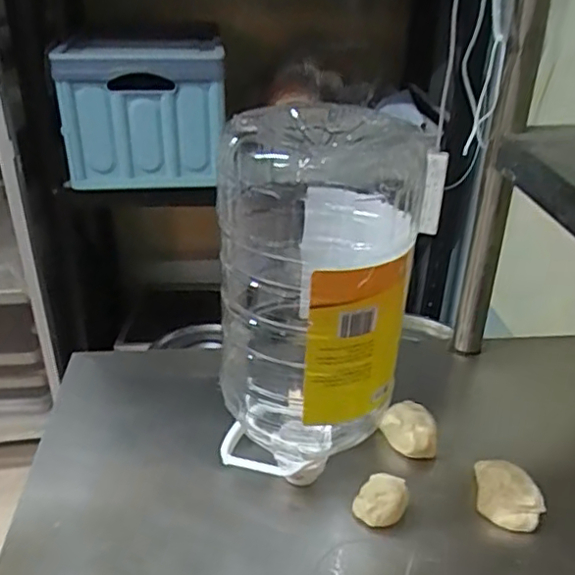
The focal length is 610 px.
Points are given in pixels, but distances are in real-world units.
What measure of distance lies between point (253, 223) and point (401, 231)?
0.156 metres

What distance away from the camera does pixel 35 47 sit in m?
1.421

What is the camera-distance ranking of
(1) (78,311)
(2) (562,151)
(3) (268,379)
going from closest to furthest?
(3) (268,379) < (2) (562,151) < (1) (78,311)

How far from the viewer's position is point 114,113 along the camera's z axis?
4.913 ft

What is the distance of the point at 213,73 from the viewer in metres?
1.474

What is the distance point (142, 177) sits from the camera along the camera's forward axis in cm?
152.2

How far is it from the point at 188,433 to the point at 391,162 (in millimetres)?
388

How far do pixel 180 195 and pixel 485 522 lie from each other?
1160 mm

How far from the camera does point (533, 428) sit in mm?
685

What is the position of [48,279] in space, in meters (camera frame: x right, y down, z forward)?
(-0.595, -0.021, 1.527)

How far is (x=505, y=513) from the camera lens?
56.2 centimetres

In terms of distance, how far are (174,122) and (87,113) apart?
0.204 meters

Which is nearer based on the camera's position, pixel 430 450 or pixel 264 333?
pixel 264 333

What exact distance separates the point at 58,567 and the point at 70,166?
113.4 cm

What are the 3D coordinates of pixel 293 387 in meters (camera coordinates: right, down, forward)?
(0.005, 0.077, 0.474)

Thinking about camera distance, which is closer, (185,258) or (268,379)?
(268,379)

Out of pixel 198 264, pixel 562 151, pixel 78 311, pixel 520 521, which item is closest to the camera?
pixel 520 521

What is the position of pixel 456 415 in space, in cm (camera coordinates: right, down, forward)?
(19.3, 14.6, 69.9)

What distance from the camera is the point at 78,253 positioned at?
1.654 metres

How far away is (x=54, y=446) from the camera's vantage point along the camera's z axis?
676mm

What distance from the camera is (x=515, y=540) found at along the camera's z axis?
56.1 cm

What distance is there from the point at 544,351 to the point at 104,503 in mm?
564
